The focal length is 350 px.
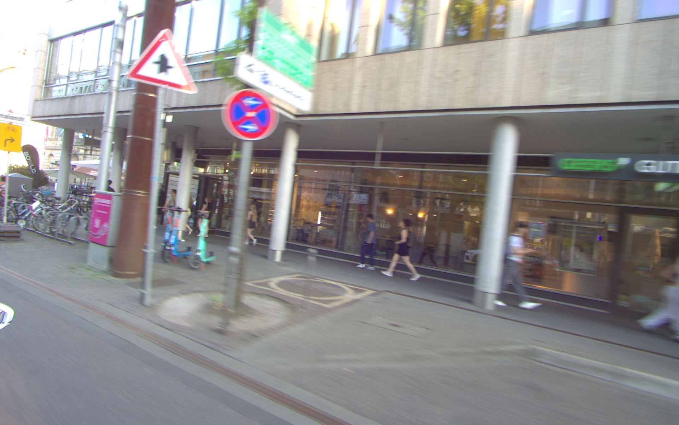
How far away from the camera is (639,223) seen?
11073mm

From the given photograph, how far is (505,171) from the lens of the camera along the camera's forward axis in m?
7.06

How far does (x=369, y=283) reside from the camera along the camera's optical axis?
8.22 m

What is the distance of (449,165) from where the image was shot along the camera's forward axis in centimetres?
1074

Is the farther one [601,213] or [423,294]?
[601,213]

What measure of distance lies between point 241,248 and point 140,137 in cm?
303

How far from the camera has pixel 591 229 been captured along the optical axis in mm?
9087

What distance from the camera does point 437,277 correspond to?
35.2 ft

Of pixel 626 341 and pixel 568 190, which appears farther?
pixel 568 190

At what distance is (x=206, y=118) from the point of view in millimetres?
10531

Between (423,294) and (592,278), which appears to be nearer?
(423,294)

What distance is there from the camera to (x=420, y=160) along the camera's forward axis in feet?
36.9

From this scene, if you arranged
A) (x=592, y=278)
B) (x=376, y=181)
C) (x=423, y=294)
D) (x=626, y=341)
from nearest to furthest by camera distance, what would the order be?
1. (x=626, y=341)
2. (x=423, y=294)
3. (x=592, y=278)
4. (x=376, y=181)

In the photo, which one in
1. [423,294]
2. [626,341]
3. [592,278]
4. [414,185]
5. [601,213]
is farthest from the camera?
[414,185]

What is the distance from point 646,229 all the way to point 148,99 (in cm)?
1405

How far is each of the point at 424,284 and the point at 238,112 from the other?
6.85 metres

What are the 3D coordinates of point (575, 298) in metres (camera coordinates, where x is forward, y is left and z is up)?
(9.02, -6.07, -1.88)

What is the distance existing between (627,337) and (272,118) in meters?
7.03

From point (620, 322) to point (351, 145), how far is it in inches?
329

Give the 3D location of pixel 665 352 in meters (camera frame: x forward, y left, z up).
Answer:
(5.63, -5.23, -2.01)

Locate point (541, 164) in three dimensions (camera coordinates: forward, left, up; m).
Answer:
(9.60, -5.51, 1.51)

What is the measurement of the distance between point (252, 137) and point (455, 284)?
7971 millimetres

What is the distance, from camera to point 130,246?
619cm
